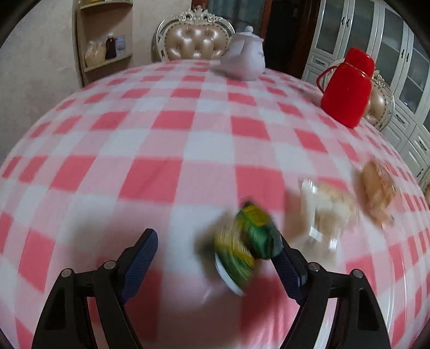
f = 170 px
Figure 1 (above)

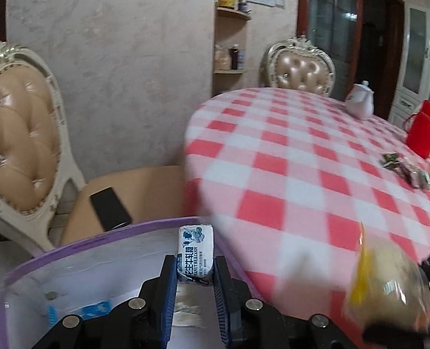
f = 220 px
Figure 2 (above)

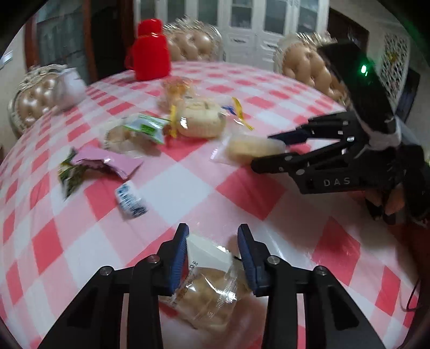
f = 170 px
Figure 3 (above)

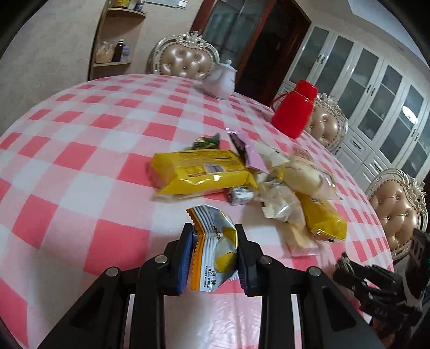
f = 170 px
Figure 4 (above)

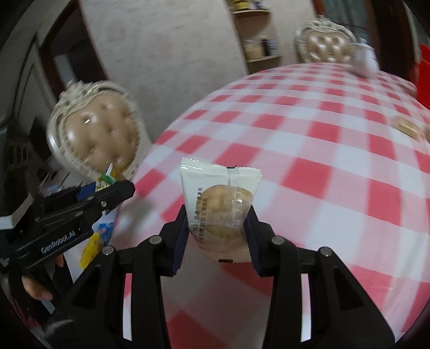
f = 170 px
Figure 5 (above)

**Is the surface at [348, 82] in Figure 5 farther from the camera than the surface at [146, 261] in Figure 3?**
Yes.

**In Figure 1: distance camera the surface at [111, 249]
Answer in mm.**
Around 102 mm.

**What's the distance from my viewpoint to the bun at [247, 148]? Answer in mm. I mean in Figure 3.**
Around 178 mm.

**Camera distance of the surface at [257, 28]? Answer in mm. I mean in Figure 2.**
Around 1200 mm.

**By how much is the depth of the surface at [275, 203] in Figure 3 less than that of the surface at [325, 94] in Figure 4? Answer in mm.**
771 mm.

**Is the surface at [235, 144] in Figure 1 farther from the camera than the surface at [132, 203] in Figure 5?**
No.

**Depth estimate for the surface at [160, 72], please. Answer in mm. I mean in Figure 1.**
Around 405 mm.

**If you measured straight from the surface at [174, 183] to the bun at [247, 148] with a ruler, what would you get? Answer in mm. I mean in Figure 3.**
Around 87 mm.

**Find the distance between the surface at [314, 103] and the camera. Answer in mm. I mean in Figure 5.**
Around 305 mm.

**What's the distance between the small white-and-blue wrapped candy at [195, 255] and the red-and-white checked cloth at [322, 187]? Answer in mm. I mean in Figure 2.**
Around 248 mm.

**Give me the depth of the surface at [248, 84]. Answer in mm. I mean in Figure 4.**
Around 1935 mm.

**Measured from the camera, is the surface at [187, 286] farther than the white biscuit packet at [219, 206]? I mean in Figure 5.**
Yes.

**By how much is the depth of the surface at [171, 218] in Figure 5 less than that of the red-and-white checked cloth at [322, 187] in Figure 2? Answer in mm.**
101 mm.

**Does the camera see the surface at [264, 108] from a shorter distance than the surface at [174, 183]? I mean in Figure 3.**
No.

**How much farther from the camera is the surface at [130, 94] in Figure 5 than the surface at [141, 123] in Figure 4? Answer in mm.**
480 mm.

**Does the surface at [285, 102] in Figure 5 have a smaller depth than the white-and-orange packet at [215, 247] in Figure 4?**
No.

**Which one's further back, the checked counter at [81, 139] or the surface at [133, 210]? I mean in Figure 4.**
The checked counter at [81, 139].

